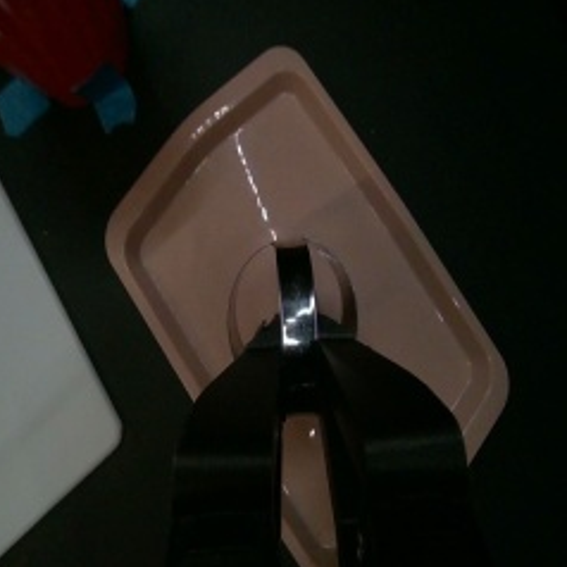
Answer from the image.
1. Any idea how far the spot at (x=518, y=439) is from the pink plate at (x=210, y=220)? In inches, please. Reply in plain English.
8.1 inches or so.
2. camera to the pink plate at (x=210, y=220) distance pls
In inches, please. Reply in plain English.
8.9 inches from the camera.
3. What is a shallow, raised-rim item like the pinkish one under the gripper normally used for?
Holding or carrying things
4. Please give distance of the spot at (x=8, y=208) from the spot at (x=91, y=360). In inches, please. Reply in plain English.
3.4 inches or so.
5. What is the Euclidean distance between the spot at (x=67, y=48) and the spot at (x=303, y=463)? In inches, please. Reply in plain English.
Straight line: 8.2 inches.
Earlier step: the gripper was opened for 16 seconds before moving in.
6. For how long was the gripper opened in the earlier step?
The gripper was opened for 16 seconds.
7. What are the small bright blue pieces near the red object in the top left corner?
Pieces of blue tape
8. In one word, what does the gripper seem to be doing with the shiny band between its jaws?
Grasping
